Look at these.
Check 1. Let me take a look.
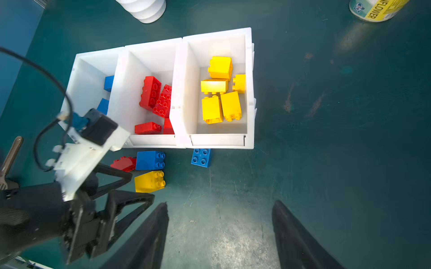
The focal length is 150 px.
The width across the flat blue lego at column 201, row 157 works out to 0.034 m.
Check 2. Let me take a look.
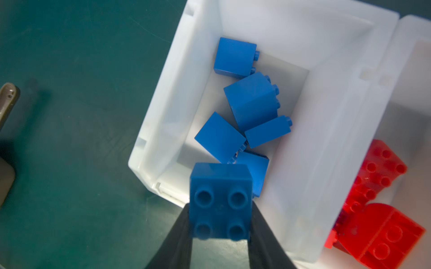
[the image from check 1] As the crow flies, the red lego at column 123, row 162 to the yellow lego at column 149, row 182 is 0.066 m.
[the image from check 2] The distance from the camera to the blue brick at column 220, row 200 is 0.073 m.
